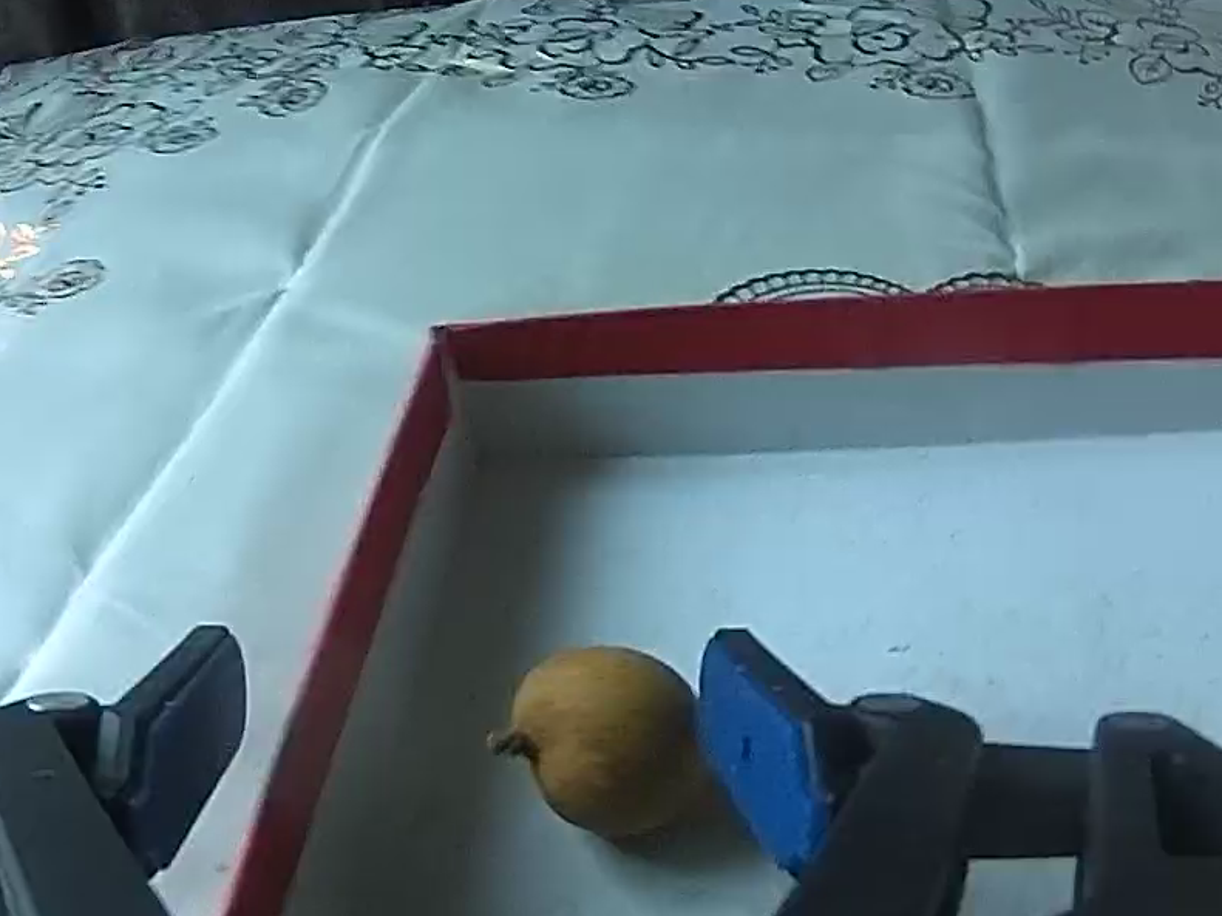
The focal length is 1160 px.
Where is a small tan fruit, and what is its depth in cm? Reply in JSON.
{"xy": [603, 717], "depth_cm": 16.3}
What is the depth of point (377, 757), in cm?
18.3
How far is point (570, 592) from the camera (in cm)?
21.5
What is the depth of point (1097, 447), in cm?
21.3
